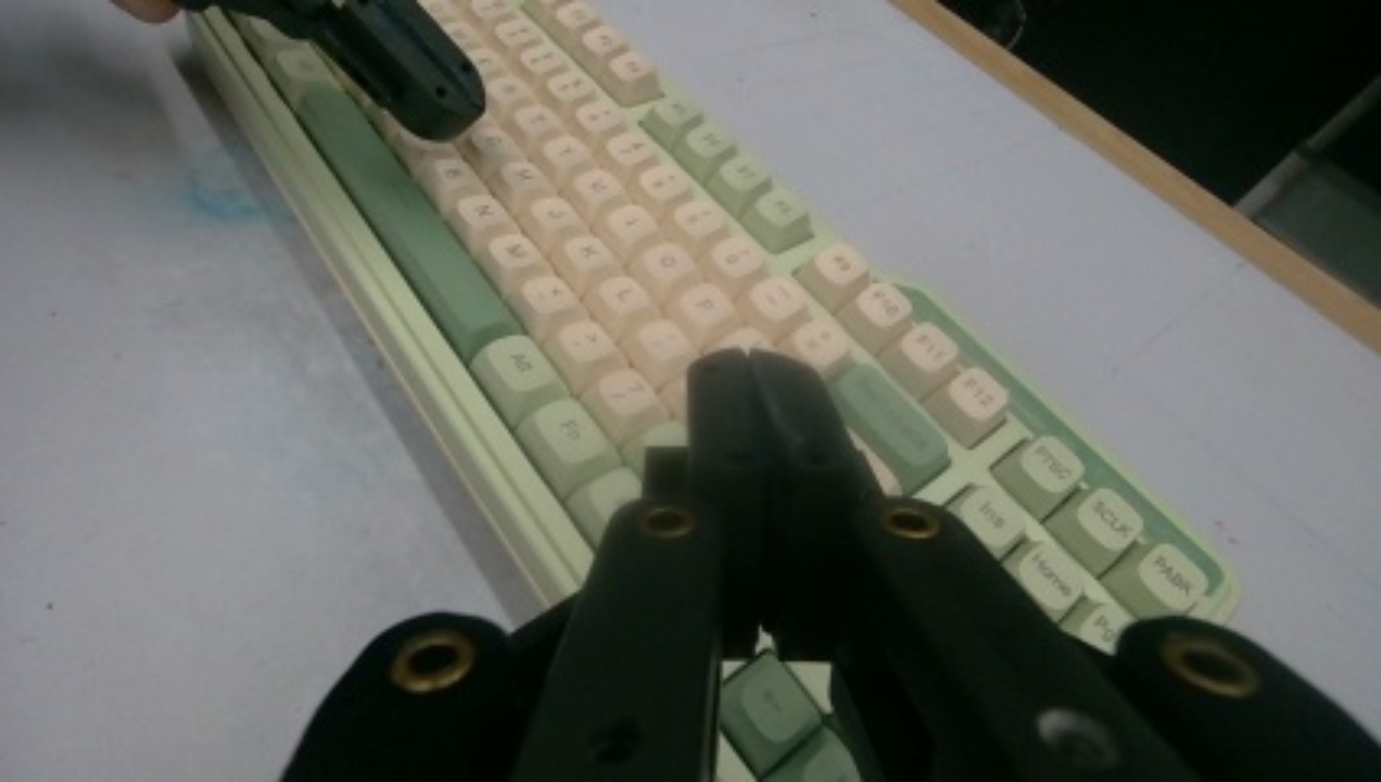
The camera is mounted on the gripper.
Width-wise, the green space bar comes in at 1.6 cm.
